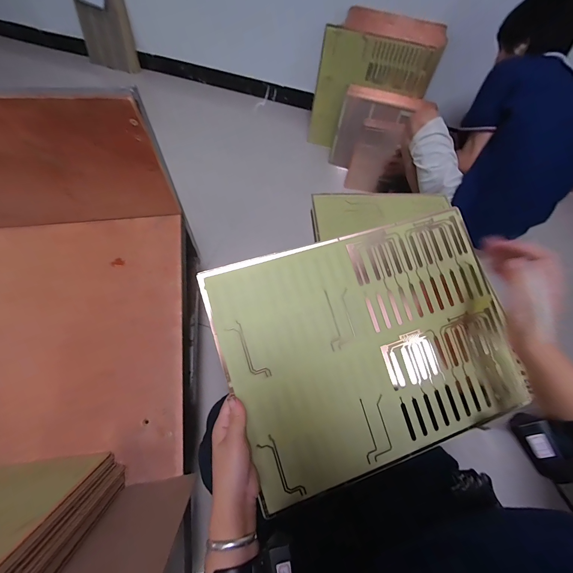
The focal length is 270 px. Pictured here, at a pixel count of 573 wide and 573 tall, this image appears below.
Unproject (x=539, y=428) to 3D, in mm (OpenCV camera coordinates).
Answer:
(298, 168, 320)

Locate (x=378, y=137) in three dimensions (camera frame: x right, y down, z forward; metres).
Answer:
(0.387, -0.629, 1.147)

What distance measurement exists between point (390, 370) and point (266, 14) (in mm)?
1947

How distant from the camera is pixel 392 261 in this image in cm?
42.0

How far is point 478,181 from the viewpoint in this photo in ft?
2.89

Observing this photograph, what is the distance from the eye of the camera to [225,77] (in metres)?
1.72

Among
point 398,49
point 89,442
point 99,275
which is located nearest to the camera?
point 89,442

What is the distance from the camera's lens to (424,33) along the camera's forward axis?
1.09m

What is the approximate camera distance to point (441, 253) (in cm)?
43.8

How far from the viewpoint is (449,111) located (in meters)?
1.56

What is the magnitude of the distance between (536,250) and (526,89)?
30.31 inches

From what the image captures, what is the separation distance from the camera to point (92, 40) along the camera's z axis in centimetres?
165.4

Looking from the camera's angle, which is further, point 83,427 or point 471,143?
point 471,143

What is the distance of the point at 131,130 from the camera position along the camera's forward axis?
47.9cm

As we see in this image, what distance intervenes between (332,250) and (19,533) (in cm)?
54.8

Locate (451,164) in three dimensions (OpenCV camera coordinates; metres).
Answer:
(0.537, -0.398, 0.886)

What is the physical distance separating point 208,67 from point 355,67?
1013mm

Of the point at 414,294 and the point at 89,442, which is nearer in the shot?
the point at 414,294

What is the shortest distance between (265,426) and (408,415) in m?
0.20

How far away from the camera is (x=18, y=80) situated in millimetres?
1736

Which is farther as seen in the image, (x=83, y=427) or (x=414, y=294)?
(x=83, y=427)

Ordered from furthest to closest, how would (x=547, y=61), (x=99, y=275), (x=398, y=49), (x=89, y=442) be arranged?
(x=398, y=49) → (x=547, y=61) → (x=99, y=275) → (x=89, y=442)

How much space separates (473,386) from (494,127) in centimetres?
84.4
